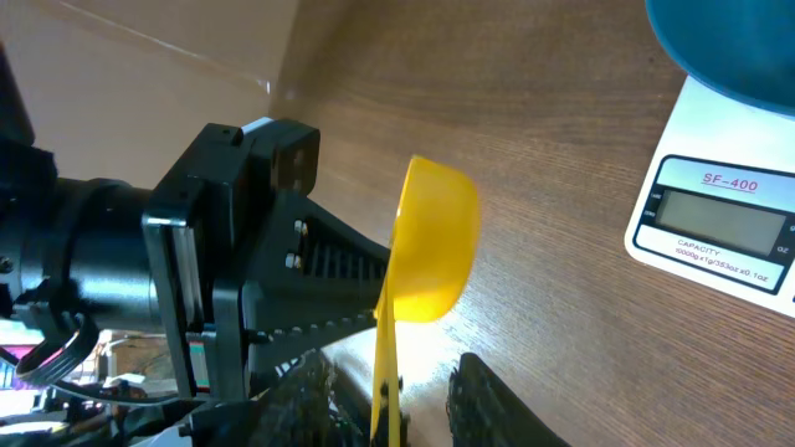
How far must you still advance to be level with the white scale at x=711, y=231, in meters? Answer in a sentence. The forward offset of the white scale at x=711, y=231 from the gripper's fingertips along the gripper's axis is 0.118 m.
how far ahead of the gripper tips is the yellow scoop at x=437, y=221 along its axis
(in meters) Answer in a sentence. The approach depth from the fingertips to the yellow scoop at x=437, y=221 is about 0.054 m.
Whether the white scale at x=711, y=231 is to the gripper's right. Yes.
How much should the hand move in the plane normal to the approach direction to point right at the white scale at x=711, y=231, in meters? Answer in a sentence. The alignment correction needed for the white scale at x=711, y=231 in the gripper's frame is 0.166 m to the right and 0.020 m down.
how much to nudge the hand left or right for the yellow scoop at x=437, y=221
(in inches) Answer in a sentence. The horizontal offset in the image from the tool tip to the yellow scoop at x=437, y=221 is 0.6 in to the right.
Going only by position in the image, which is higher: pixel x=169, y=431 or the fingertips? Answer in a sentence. The fingertips are higher in the image.
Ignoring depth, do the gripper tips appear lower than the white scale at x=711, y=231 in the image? Yes.
